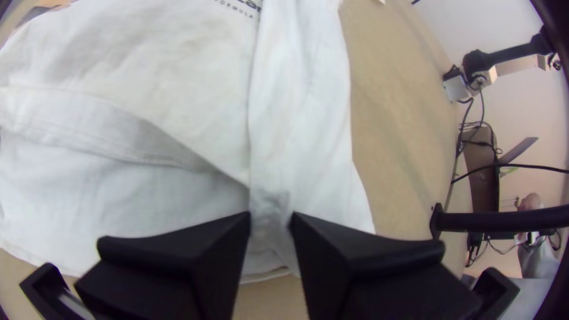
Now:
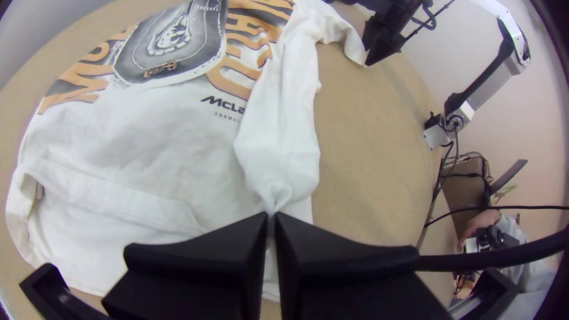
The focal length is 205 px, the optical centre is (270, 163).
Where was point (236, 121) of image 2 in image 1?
[243, 13]
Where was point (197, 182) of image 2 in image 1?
[183, 82]
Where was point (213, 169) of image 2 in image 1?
[208, 66]
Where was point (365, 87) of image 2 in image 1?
[387, 21]
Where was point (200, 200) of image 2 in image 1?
[186, 107]
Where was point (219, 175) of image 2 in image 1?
[216, 73]
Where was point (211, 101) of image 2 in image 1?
out of view
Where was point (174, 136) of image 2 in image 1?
[156, 24]
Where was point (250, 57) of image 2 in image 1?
out of view
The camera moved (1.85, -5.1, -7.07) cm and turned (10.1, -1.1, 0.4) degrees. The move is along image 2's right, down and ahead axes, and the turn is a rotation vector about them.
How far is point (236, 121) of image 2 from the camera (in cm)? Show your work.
Same point in image 1: (243, 13)
Lens distortion: too large to triangulate
Estimated depth ≈ 22.3 cm
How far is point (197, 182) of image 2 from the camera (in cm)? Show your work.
Same point in image 1: (183, 82)
Lens distortion: too large to triangulate
Estimated depth ≈ 20.0 cm
